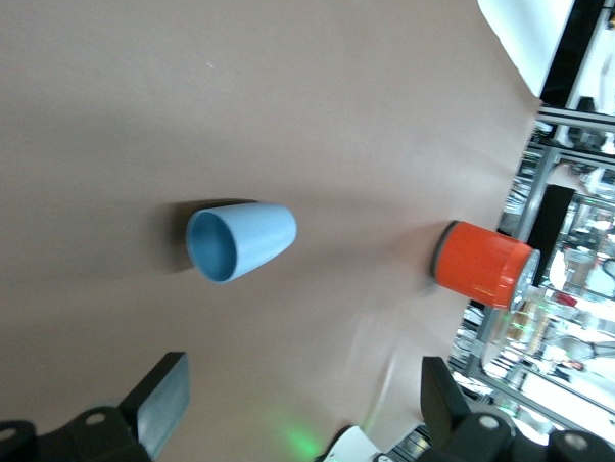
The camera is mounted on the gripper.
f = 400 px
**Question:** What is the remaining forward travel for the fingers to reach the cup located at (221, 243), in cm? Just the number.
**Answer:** 25.7

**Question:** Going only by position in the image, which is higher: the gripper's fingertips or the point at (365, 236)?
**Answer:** The point at (365, 236)

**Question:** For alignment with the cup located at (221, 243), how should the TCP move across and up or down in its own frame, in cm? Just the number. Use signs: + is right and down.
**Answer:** (-10.5, -2.3)

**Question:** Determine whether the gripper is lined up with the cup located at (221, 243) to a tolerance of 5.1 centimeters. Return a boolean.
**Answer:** False

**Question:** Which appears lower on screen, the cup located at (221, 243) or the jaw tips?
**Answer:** The jaw tips

